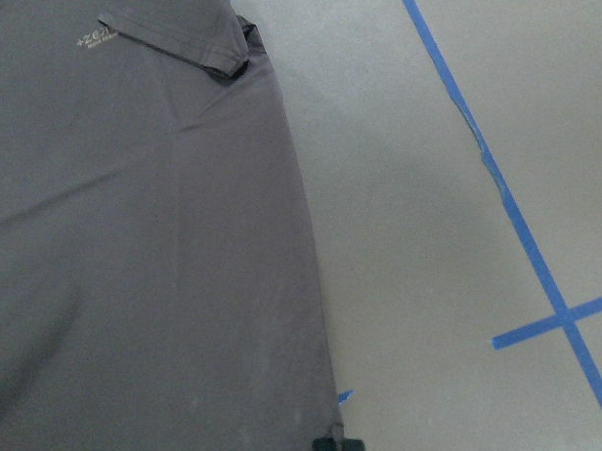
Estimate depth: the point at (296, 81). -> Approx. 42.2 centimetres.
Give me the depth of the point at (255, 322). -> Approx. 35.6 centimetres.
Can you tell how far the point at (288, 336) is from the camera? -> Approx. 35.4 centimetres.
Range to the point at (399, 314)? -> Approx. 37.1 centimetres.
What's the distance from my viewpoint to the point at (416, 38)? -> Approx. 41.2 centimetres.
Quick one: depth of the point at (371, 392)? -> Approx. 36.3 centimetres.
